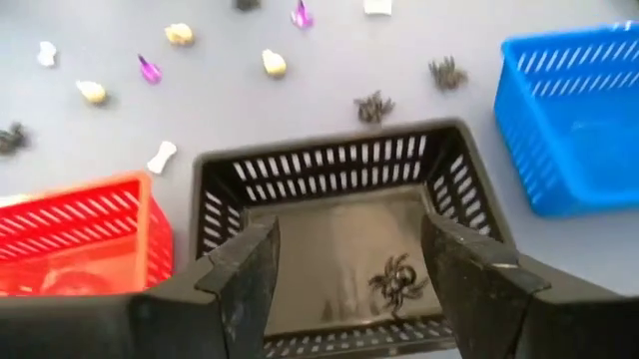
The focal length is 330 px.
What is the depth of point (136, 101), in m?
0.279
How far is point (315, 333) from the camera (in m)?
0.182
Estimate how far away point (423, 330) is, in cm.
15.8
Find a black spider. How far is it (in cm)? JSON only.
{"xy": [397, 281], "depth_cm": 19.2}
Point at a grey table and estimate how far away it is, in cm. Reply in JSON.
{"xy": [250, 110], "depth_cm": 26.4}
